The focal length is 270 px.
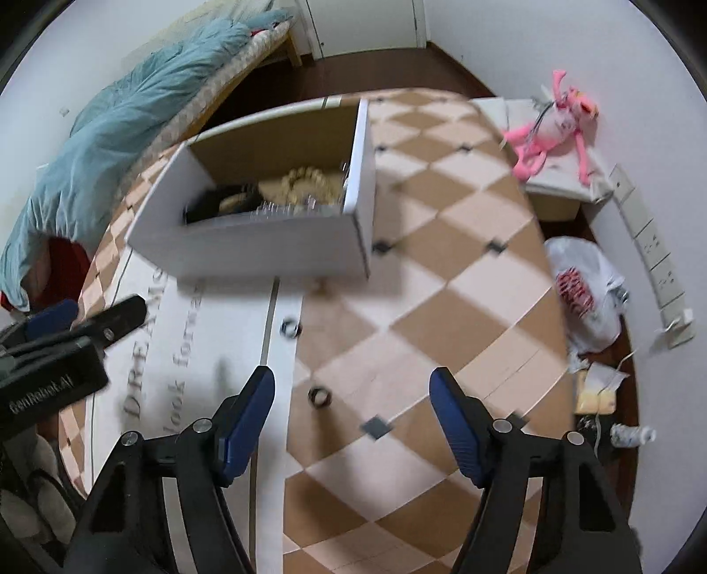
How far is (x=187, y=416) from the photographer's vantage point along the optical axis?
0.537ft

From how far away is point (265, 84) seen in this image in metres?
1.462

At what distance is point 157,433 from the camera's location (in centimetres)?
16.0

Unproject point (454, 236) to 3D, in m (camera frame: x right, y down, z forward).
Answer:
(0.074, -0.047, 0.185)

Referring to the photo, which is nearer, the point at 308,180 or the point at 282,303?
the point at 282,303

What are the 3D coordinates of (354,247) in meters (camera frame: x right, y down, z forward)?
(0.002, -0.029, 0.147)

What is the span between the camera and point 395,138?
24.1 cm

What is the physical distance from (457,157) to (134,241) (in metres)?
0.283

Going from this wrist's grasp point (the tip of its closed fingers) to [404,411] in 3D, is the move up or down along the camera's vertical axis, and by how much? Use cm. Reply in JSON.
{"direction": "down", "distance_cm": 2.7}

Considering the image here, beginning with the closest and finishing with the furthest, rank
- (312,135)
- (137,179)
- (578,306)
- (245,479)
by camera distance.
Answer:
(245,479) < (312,135) < (137,179) < (578,306)

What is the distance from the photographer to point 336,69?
1371mm

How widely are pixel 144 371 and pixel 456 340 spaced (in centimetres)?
25.3

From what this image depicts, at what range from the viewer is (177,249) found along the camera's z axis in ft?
0.521

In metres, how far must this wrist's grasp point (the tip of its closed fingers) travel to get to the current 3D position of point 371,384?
0.031

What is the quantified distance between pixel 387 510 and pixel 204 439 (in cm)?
11.7

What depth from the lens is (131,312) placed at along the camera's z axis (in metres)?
0.110

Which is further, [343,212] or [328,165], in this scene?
[328,165]

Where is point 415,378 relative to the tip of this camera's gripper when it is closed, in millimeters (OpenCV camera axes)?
(36, 9, 23)

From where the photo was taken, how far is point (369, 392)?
15.3cm

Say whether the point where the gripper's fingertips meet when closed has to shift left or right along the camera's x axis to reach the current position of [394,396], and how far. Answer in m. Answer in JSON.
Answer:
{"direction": "right", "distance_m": 0.024}

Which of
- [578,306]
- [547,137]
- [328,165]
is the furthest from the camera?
[547,137]

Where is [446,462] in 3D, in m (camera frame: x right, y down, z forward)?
(0.054, 0.092, 0.128)

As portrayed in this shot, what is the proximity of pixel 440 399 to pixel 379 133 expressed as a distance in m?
0.266

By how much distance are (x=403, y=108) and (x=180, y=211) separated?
273 millimetres

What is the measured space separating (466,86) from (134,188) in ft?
5.280

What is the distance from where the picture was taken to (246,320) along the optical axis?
0.186 metres

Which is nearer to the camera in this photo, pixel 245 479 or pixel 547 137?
pixel 245 479
